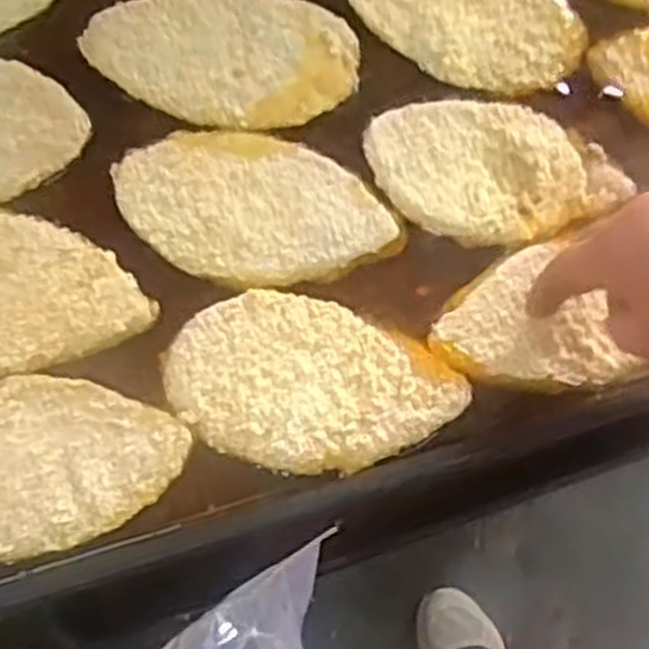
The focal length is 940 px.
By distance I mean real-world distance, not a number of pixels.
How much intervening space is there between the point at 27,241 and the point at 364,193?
0.574 feet

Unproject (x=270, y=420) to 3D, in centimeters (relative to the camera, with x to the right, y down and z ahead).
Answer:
(-2.6, 4.7, 45.4)

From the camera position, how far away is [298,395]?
459mm

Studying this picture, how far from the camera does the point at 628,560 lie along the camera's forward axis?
49.49 inches

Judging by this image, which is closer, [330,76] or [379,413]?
[379,413]

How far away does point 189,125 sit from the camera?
0.509 m

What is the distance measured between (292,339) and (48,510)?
14.3 cm

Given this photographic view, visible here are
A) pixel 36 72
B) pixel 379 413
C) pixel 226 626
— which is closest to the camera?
pixel 226 626

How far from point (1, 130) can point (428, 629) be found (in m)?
0.864

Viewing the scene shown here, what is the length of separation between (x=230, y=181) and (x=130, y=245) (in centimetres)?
6.2

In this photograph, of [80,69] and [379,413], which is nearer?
[379,413]

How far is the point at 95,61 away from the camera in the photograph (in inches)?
20.38

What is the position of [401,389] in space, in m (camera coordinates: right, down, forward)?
(0.038, 0.032, 0.462)

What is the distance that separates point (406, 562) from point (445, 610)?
80 millimetres

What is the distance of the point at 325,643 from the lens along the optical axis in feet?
3.848

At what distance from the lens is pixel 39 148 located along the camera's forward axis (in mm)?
502

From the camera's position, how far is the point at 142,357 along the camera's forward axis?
472 millimetres

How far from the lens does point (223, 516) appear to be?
45.8 centimetres

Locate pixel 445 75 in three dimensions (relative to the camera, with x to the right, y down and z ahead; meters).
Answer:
(0.066, -0.134, 0.521)

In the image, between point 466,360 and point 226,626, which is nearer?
point 226,626

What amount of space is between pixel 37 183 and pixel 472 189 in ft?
0.748

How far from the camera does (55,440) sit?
45.1 cm

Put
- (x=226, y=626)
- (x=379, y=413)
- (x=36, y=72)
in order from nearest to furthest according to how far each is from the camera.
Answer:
(x=226, y=626), (x=379, y=413), (x=36, y=72)
